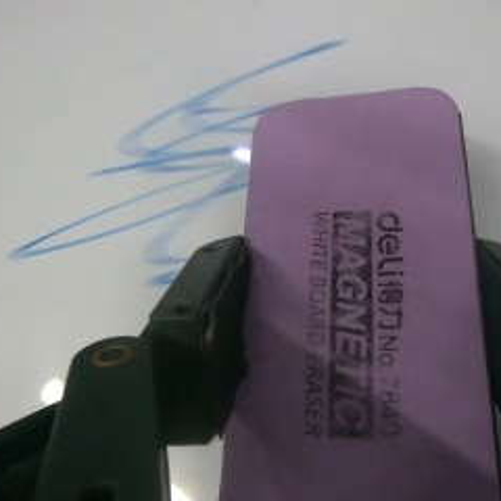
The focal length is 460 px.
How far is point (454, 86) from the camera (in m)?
0.142
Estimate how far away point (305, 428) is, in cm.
7.8
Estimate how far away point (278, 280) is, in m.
0.088
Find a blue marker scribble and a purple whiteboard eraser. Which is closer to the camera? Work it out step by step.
Blue marker scribble: at (195, 157), depth ≈ 14.9 cm
Purple whiteboard eraser: at (362, 422), depth ≈ 7.6 cm
Depths: 7.6 < 14.9
Answer: purple whiteboard eraser
